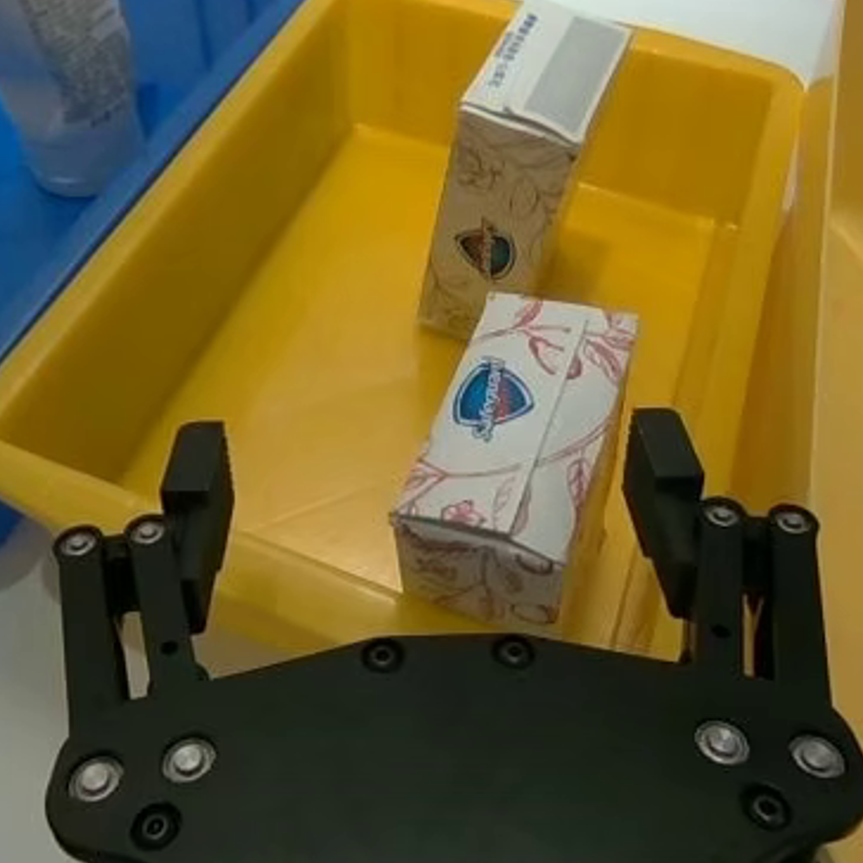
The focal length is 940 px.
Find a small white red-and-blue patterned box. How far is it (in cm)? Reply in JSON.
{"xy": [503, 494], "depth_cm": 17.5}
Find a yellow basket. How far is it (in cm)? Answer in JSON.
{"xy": [245, 302], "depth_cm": 34.2}
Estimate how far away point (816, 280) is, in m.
0.203
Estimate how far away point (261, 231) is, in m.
0.347
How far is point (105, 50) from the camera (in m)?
0.315
